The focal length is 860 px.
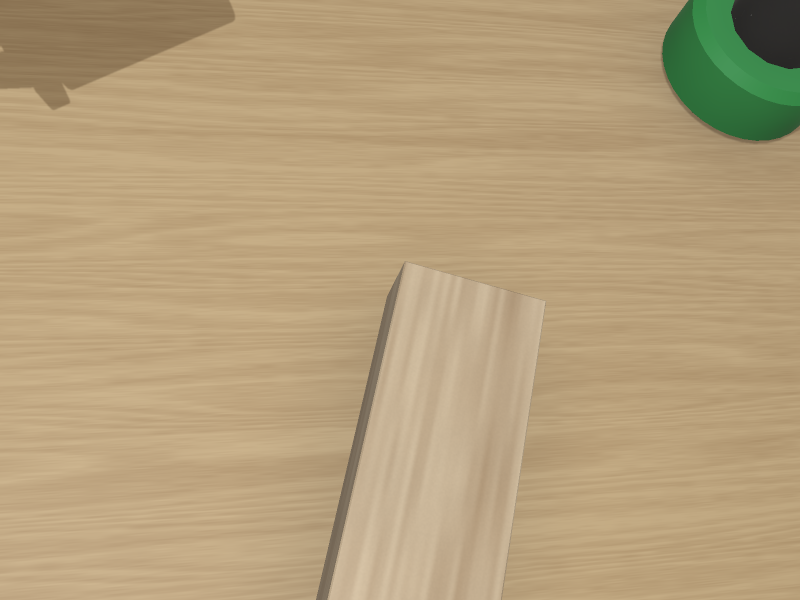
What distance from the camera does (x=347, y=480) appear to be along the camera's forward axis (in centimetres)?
28.2

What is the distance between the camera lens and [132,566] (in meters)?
0.271

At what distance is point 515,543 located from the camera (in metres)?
0.298

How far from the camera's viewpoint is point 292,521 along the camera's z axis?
286mm

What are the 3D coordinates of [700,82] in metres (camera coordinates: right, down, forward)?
(0.129, -0.093, 0.370)

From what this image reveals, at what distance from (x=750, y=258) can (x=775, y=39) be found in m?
0.090

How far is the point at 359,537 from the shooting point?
10.05 inches

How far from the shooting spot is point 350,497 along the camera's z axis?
26.0 cm

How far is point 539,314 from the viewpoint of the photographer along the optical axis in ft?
0.969

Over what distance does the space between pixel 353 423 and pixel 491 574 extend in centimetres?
7.3

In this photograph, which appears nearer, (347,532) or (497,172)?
(347,532)

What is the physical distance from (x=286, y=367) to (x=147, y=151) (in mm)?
99

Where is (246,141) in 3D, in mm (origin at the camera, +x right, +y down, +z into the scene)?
(-60, -62, 335)

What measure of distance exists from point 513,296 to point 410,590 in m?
0.103

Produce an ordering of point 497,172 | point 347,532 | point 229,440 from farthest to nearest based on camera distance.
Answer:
point 497,172 > point 229,440 > point 347,532

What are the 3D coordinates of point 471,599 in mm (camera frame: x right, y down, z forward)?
(21, 89, 255)

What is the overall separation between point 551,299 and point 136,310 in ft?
0.511

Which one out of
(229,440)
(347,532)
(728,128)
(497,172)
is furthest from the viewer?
(728,128)

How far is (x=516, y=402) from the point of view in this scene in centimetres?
28.1

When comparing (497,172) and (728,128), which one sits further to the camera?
(728,128)

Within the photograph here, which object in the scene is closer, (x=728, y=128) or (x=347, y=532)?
(x=347, y=532)

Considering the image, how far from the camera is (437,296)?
29.0 cm

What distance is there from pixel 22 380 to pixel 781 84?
31.4 cm
